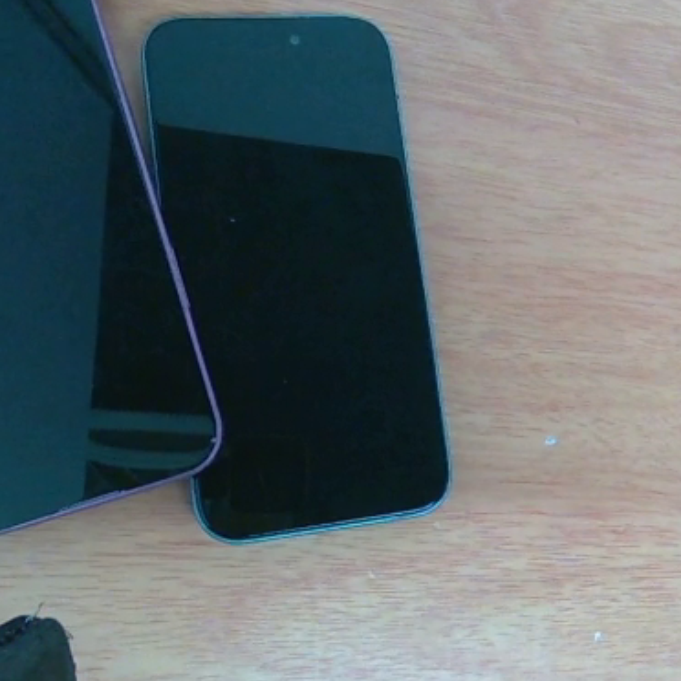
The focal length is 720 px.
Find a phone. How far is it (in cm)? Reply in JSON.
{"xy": [273, 110], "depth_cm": 20.1}
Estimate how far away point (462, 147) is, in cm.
22.4
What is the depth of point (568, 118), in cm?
23.4
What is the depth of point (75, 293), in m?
0.181
